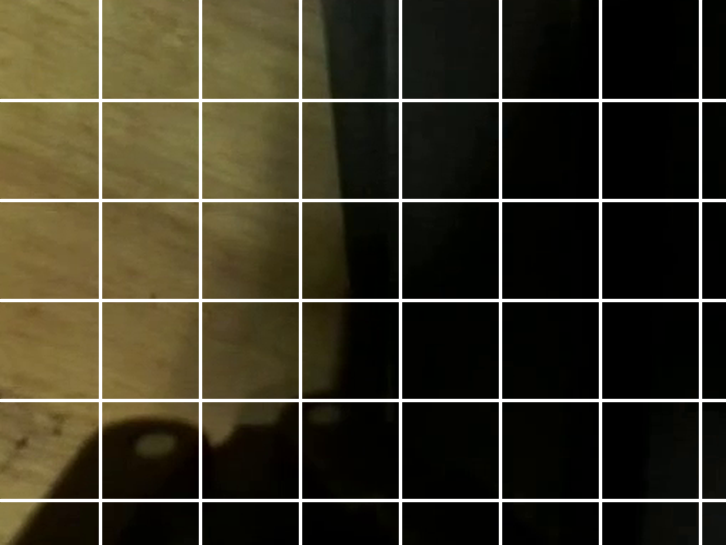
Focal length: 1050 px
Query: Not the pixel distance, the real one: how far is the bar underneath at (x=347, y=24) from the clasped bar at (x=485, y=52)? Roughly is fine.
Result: ~36 mm
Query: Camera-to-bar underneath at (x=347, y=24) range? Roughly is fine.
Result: ~165 mm
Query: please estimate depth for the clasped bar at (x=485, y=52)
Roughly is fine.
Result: ~136 mm
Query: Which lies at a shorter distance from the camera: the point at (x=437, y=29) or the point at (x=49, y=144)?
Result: The point at (x=437, y=29)
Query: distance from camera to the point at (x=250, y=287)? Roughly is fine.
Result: ~194 mm
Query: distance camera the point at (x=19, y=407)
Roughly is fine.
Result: ~205 mm
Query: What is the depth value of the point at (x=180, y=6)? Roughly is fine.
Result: ~174 mm
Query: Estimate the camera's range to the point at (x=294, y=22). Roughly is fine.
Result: ~174 mm
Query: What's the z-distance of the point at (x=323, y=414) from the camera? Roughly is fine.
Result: ~122 mm
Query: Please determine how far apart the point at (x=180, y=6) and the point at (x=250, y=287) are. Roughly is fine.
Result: ~52 mm
